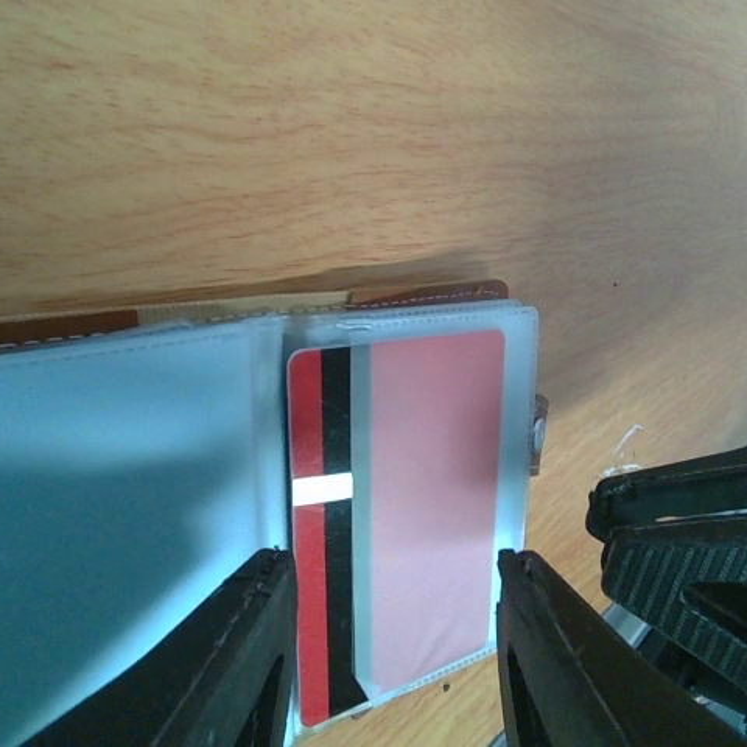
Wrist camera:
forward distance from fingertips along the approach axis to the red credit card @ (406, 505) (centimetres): 3
